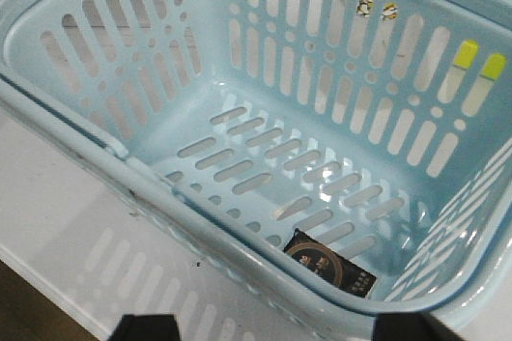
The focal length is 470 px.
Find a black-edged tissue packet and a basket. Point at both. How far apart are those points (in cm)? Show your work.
Black-edged tissue packet: pixel (323, 261), depth ~ 36.8 cm
Basket: pixel (383, 129), depth ~ 40.6 cm
Difference in the image plane ~ 12.2 cm
Depth difference = 40.6 - 36.8 = 3.8 cm
Total distance = sqrt(difference in the image plane**2 + depth difference**2) = sqrt(12.2**2 + 3.8**2) = 12.8 cm
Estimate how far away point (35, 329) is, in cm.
119.8
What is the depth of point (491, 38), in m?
0.29
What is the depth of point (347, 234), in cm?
40.8
